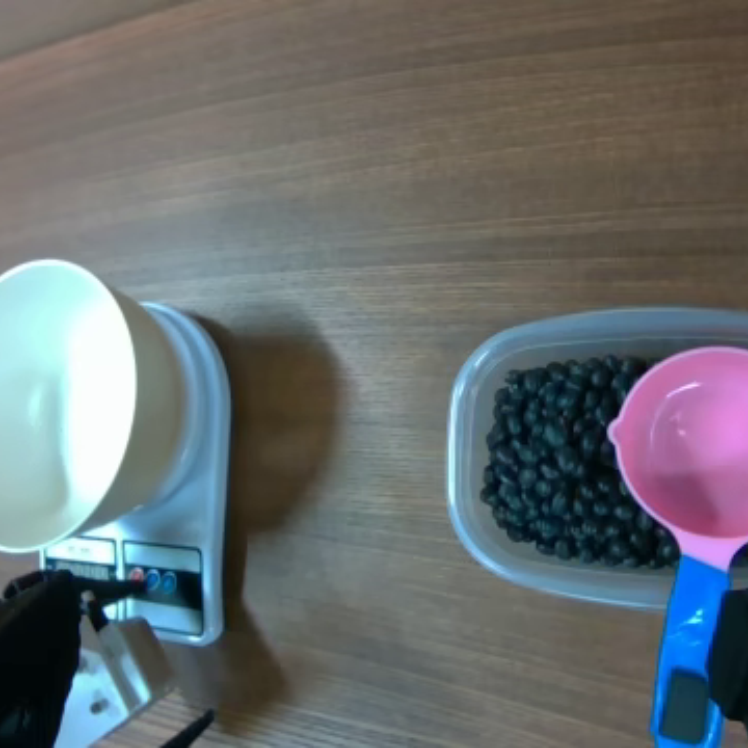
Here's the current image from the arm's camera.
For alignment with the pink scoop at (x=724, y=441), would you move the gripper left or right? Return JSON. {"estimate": "right"}
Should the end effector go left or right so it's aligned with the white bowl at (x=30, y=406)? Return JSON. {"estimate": "left"}
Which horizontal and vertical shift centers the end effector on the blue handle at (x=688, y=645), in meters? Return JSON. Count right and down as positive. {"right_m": 0.105, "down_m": 0.126}
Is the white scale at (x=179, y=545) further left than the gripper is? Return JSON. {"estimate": true}
